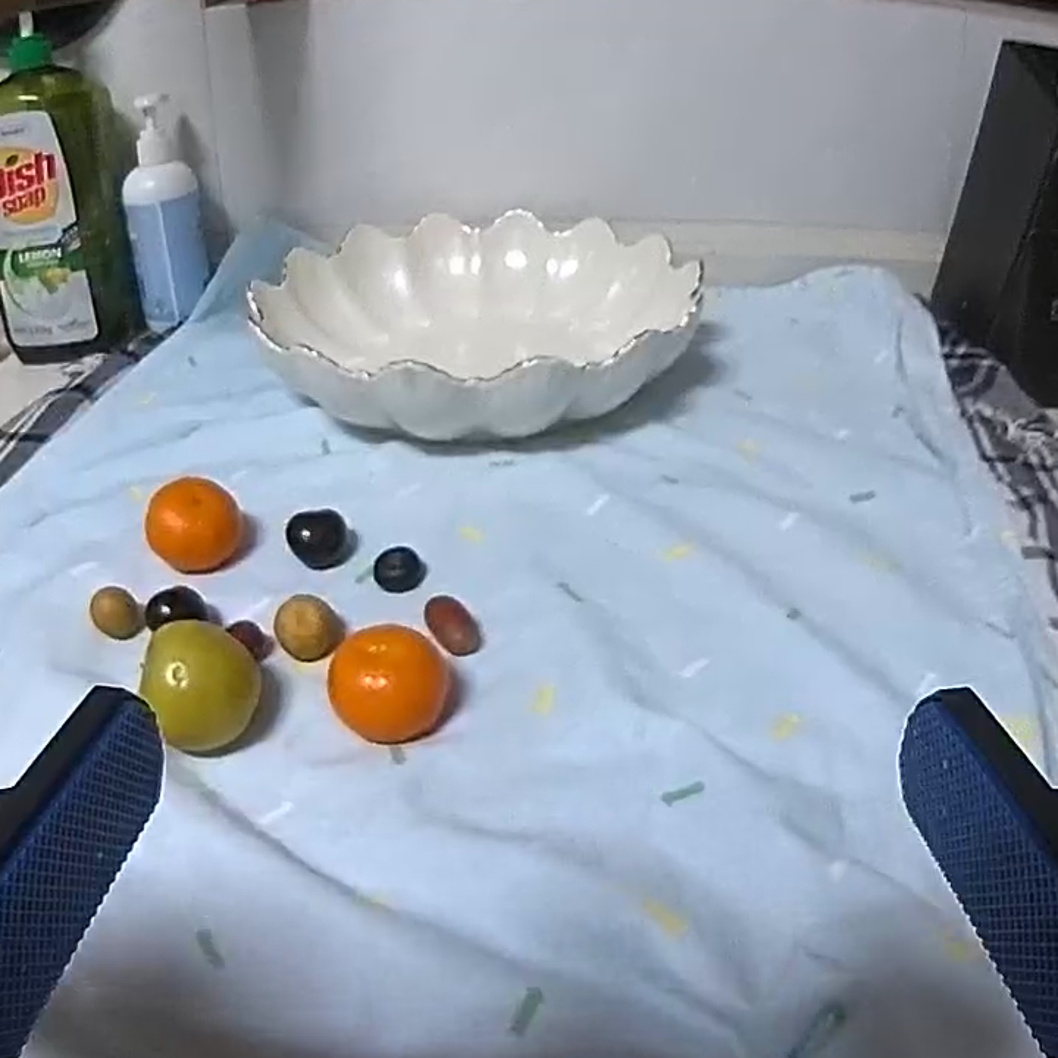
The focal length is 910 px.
Q1. After a quarter turn to the right, which edge would the green dish soap bottle near <41, 177> be closer to, the top or bottom?
A. top
B. bottom
A1. A

Q2. Which way does the green dish soap bottle near <41, 177> slide in the picture if it's pulled toward the orange near <391, 686>, right or left?
A. right
B. left
A2. A

